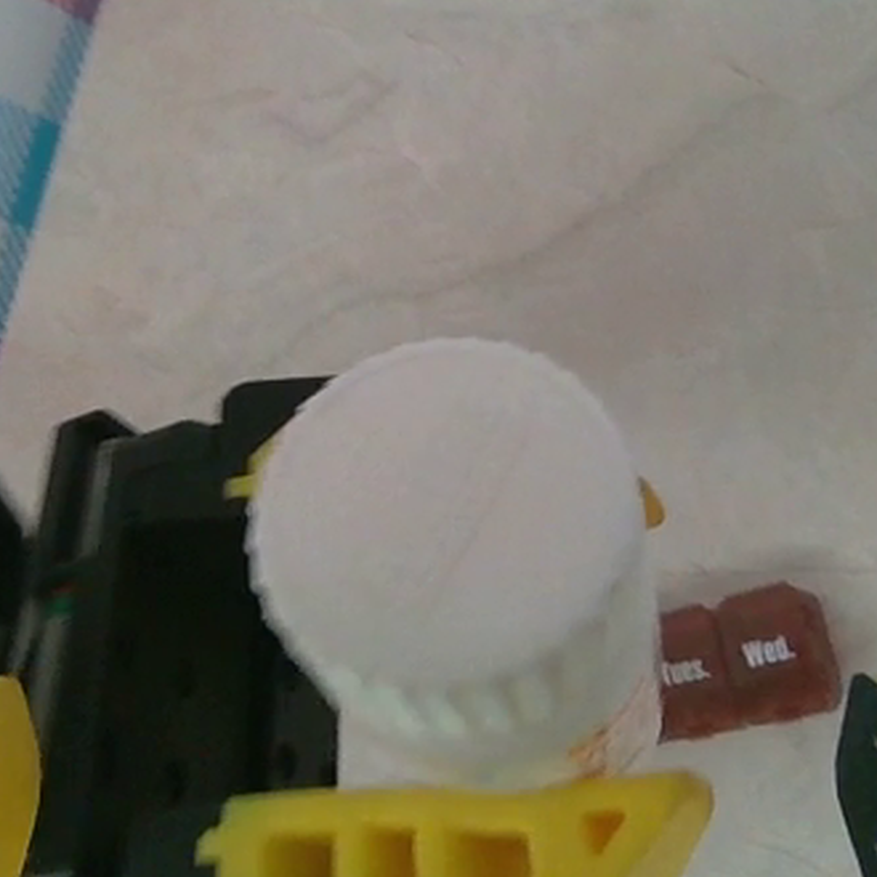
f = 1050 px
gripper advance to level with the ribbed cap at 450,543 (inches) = 0.6
